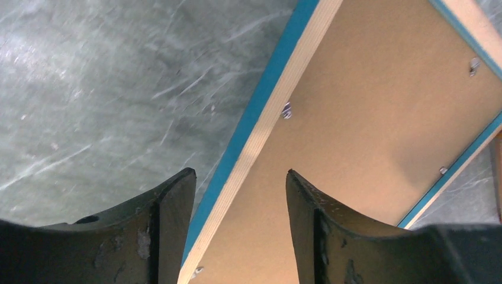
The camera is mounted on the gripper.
Input: how far sideways is the brown board at [392, 109] from the tool tip
Measure in centimeters. Roughly is fine.
Output: right: 13 centimeters
Input: If the gripper moves 20 centimeters in the direction it points, is it still short of the brown board at [392, 109], or not? Return a boolean.
Output: false
